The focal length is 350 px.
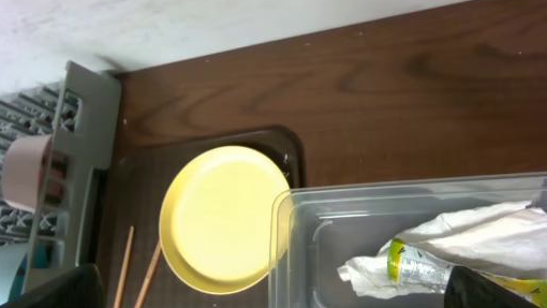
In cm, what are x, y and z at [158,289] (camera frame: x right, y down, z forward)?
(-15.2, 17.8, 44.8)

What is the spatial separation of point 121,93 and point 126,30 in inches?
4.97

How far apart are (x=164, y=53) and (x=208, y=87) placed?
0.315 feet

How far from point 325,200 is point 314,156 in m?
0.12

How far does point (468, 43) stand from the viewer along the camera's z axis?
42.2cm

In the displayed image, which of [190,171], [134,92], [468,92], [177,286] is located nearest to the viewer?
[468,92]

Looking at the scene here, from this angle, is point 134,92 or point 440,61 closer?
point 440,61

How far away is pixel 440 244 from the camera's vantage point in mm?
333

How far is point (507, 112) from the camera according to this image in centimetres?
38.2

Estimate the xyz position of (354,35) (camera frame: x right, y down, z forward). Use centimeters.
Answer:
(11.0, -16.0, 47.9)

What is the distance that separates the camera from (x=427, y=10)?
0.46 meters

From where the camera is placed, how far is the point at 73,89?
506mm

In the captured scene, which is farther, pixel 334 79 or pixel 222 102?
pixel 222 102

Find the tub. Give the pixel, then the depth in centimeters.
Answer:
(294, 288), 31.9 centimeters

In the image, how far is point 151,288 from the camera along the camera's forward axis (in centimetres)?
45.1

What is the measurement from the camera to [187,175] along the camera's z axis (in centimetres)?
47.9

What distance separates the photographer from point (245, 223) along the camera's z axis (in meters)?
0.44

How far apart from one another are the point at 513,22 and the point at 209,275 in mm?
472
